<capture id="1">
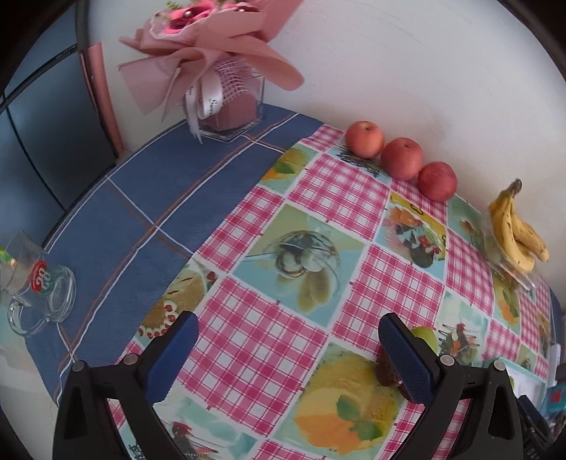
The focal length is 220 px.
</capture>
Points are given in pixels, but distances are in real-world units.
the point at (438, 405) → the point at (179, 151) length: 423 millimetres
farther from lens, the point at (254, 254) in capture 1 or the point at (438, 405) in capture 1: the point at (254, 254) in capture 1
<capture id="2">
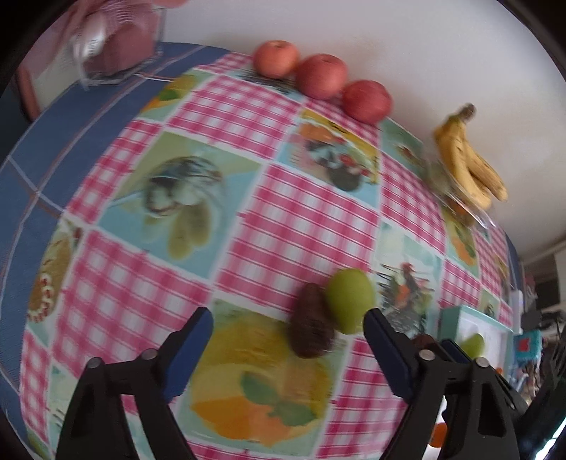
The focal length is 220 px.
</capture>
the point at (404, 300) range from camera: 193 millimetres
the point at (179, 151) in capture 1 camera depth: 318 millimetres
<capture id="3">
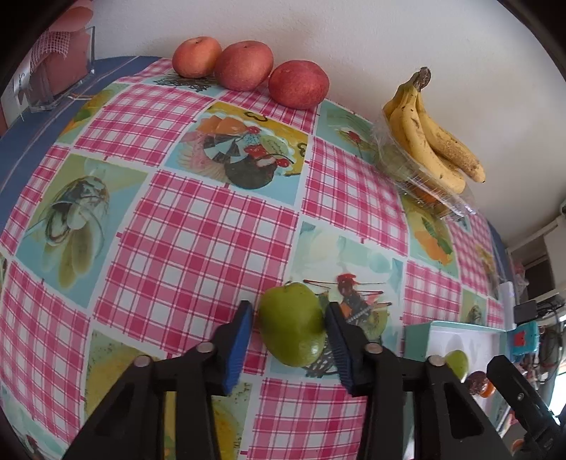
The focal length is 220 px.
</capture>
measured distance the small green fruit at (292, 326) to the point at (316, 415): 82 millimetres
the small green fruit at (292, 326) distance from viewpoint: 106 millimetres
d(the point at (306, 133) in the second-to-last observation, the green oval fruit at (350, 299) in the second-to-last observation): 174 millimetres
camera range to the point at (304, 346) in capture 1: 192 millimetres
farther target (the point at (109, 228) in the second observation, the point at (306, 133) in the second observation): the point at (306, 133) in the second observation
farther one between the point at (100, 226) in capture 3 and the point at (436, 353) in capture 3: the point at (436, 353) in capture 3
